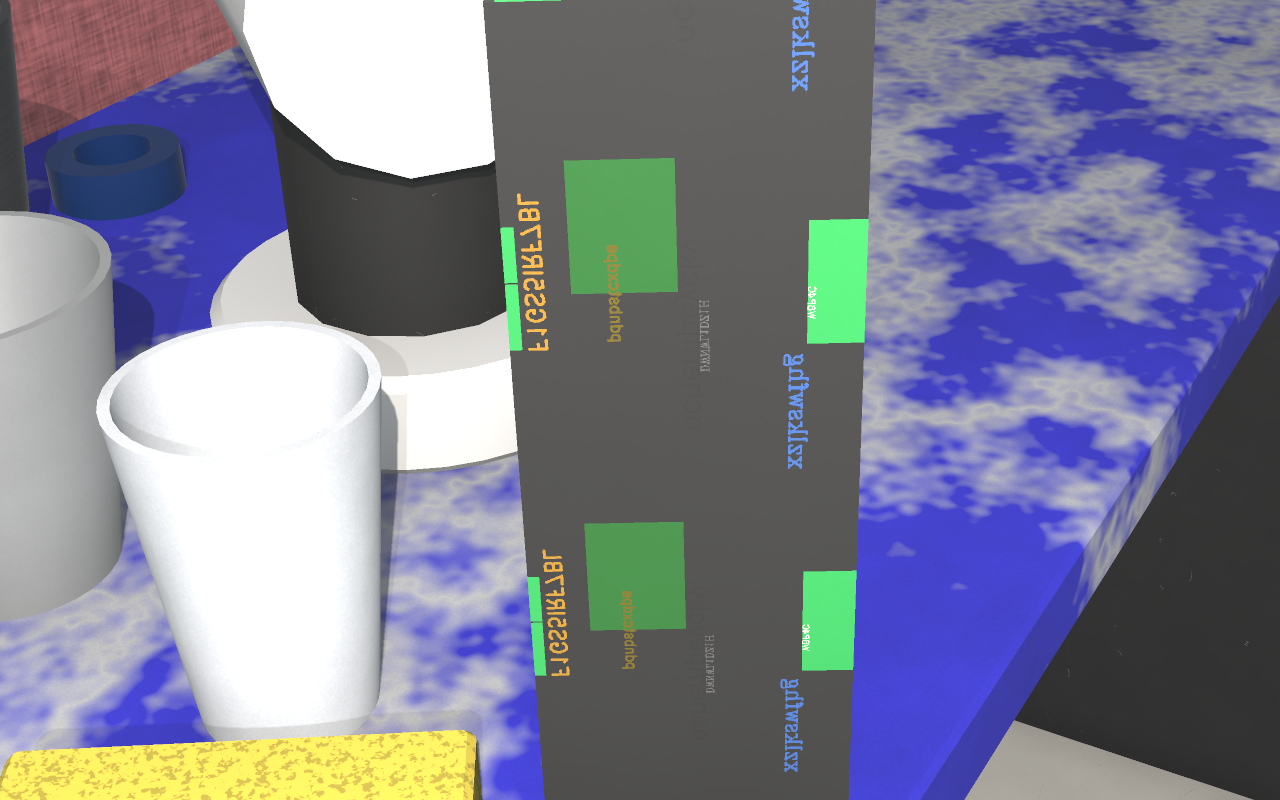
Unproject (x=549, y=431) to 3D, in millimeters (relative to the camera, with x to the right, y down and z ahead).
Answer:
(-19, 6, 383)

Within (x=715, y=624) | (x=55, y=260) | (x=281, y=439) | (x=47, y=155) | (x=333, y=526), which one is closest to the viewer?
(x=715, y=624)

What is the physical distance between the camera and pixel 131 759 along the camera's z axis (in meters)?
0.433

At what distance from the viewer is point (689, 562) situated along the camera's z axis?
0.399 m

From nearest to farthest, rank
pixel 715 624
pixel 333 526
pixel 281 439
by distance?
1. pixel 715 624
2. pixel 333 526
3. pixel 281 439

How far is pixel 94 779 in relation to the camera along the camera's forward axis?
0.428 metres

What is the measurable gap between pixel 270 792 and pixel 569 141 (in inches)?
6.71

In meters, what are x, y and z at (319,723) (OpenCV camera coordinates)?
(-0.080, 0.081, 0.466)

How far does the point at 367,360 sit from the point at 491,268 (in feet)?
0.457

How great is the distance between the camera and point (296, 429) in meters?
0.478

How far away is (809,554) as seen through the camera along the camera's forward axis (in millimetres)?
398

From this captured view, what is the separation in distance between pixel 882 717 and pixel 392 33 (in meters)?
0.227

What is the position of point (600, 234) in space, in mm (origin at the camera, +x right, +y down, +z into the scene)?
(-8, -32, 360)

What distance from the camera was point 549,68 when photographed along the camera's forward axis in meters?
0.343

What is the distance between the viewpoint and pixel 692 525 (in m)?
0.394

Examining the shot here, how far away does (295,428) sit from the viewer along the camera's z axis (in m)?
0.478

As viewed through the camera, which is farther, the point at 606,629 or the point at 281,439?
the point at 281,439

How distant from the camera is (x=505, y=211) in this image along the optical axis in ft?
1.173

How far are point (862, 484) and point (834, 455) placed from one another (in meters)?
0.185

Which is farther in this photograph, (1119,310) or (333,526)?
(1119,310)

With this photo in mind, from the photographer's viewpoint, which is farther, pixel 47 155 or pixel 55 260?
pixel 47 155

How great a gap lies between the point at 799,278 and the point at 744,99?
39mm

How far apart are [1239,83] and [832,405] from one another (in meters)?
0.530
